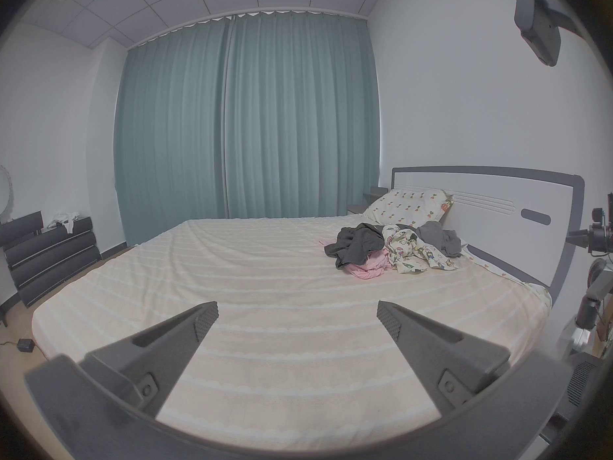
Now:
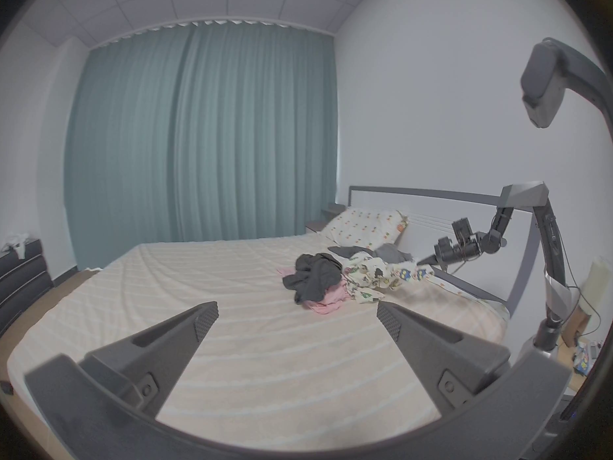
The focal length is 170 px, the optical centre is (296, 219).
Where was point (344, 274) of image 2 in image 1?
[386, 245]
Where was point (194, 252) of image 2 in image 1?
[239, 226]
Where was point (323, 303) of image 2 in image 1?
[365, 268]
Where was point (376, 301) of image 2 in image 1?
[417, 272]
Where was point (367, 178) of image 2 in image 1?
[411, 158]
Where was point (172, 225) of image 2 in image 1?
[219, 203]
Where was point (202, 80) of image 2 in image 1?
[243, 70]
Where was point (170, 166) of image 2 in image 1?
[217, 150]
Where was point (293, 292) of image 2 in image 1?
[334, 259]
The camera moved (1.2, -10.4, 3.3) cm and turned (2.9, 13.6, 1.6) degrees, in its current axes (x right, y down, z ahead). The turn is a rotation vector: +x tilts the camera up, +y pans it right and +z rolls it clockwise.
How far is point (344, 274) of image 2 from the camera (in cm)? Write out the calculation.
Match in image 1: (386, 245)
Lens distortion: too large to triangulate
Depth by eye ≈ 72.6 cm
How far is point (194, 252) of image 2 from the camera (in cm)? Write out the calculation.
Match in image 1: (239, 226)
Lens distortion: too large to triangulate
Depth by eye ≈ 108.4 cm
